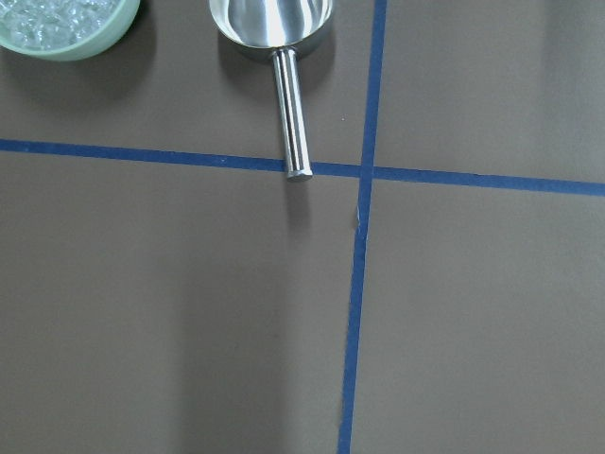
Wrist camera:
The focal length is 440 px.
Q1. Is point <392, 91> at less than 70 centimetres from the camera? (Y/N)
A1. Y

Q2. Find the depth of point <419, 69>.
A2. 35 centimetres

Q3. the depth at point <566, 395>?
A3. 34 centimetres

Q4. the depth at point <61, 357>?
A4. 36 centimetres

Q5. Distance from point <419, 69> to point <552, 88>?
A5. 11 centimetres

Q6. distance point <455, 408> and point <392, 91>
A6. 26 centimetres

